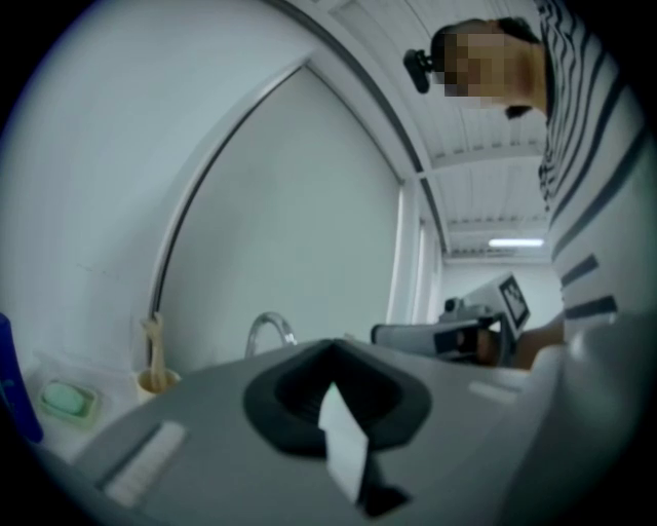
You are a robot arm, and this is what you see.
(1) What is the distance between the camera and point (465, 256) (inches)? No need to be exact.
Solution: 128 inches
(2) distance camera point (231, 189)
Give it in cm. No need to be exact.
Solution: 43 centimeters
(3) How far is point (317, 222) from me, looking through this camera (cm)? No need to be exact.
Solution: 71 centimeters
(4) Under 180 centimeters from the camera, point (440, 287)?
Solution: No
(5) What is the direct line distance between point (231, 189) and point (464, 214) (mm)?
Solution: 3307 millimeters
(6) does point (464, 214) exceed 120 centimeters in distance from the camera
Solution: Yes
